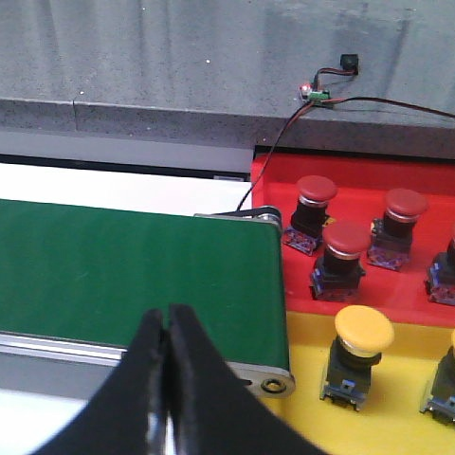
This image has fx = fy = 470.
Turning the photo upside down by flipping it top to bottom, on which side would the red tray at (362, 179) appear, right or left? right
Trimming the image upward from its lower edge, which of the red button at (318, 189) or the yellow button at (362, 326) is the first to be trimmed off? the yellow button
